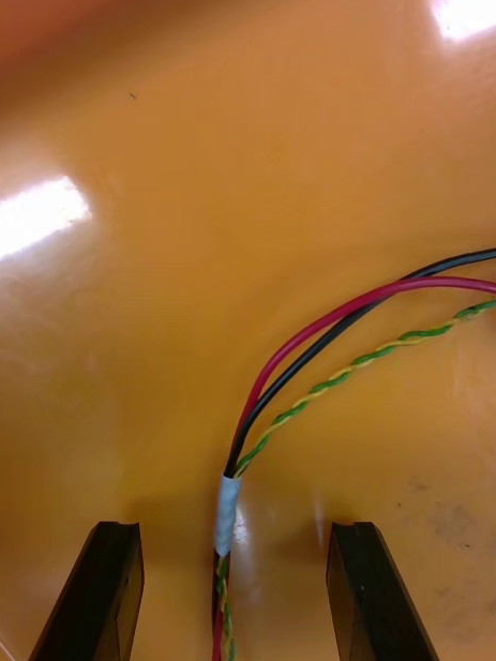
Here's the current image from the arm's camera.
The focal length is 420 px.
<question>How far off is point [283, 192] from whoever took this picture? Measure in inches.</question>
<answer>3.2 in.</answer>
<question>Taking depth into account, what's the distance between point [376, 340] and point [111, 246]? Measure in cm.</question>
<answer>5.7 cm.</answer>
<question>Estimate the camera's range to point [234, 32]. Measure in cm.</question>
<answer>7.2 cm.</answer>
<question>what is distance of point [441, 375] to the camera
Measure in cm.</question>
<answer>9.1 cm.</answer>
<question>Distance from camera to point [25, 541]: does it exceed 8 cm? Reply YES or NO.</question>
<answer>YES.</answer>
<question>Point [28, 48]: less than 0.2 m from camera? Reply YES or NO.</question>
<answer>YES.</answer>
